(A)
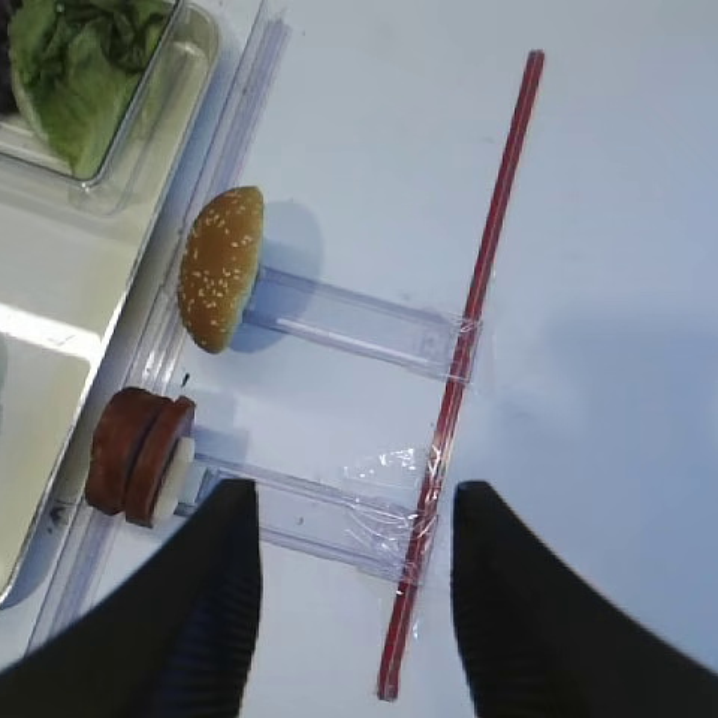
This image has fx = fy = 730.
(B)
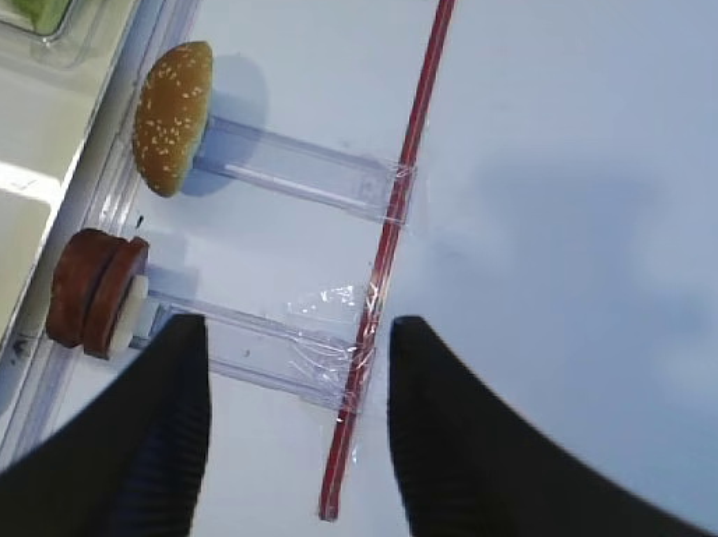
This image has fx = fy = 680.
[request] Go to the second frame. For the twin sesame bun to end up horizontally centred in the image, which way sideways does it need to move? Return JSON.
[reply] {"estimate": "right"}
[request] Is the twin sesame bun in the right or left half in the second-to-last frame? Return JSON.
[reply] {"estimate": "left"}
